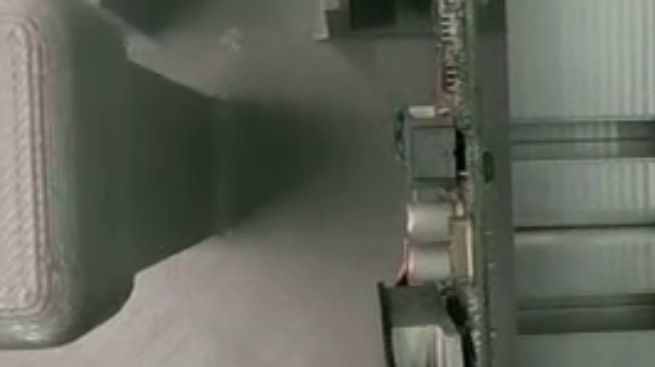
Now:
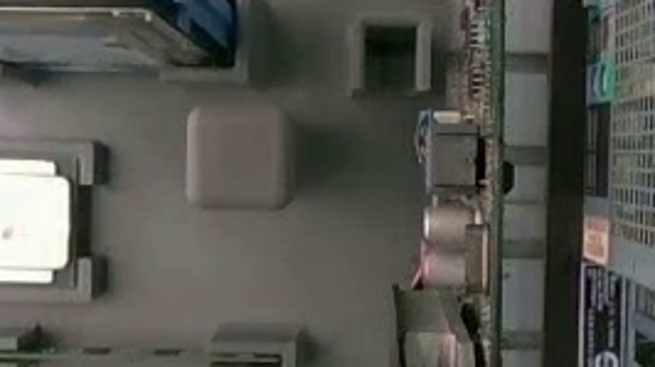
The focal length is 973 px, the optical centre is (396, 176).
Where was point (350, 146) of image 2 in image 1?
[335, 135]
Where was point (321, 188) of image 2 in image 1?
[283, 212]
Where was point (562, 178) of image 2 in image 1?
out of view
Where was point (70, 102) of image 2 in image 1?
out of view
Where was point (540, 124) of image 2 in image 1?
out of view
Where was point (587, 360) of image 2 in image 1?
out of view
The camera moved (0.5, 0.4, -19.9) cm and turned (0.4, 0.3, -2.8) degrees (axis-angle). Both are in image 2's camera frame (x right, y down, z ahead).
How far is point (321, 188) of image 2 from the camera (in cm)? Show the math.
In image 1: (283, 212)
Lens distortion: small
Without the rotation = (283, 212) rotated by (-0.4, -0.3, 2.8) degrees = (276, 213)
Parallax in x = 276 − 321 = -45 px
Pixels from centre = 276 − 396 = -120 px
Depth = (focal length × move right − pixels from centre × move ahead) / parallax = (973 × 0.5 − (-120) × (-19.9)) / (-45) = (486.5 − 2388) / (-45) = -1901.5 / (-45) = 42.3 cm
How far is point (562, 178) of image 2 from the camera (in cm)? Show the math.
In image 1: out of view, so can't triangulate
Depth by eye ≈ 40.3 cm
